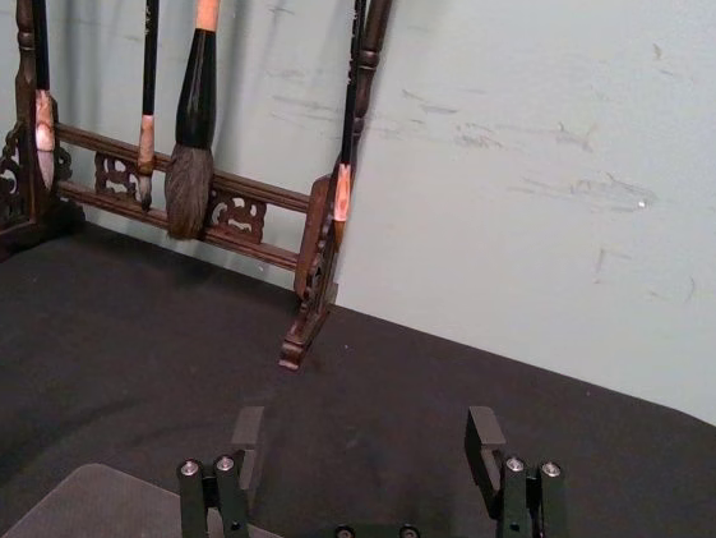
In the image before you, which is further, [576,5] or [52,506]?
[576,5]

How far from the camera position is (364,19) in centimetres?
28.5

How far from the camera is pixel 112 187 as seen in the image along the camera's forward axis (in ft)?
1.248

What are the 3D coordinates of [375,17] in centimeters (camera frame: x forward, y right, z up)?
(28.8, 1.0, 14.5)

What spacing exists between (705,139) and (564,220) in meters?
0.094

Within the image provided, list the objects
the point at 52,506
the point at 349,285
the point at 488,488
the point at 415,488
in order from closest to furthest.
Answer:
the point at 488,488 → the point at 52,506 → the point at 415,488 → the point at 349,285

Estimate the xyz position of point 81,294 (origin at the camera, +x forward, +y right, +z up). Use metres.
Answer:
(0.364, -0.205, -0.019)

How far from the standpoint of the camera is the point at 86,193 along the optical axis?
14.99 inches

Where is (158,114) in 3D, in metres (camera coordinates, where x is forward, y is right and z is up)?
(0.409, -0.165, 0.128)

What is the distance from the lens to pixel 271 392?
0.317 m

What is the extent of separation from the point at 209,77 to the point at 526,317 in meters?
0.283

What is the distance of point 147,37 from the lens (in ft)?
1.027

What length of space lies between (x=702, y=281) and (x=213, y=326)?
343mm

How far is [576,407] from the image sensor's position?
1.203ft

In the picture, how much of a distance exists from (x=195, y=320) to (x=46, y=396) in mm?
112

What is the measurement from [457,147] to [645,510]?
0.827ft

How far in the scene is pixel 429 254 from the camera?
0.390 metres

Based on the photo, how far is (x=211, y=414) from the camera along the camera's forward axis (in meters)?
0.290

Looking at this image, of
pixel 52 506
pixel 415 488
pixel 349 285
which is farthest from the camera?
pixel 349 285

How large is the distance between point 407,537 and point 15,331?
1.032ft

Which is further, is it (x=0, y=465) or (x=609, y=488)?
(x=609, y=488)

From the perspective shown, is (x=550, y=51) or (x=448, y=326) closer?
(x=550, y=51)

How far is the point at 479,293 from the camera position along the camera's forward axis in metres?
0.392
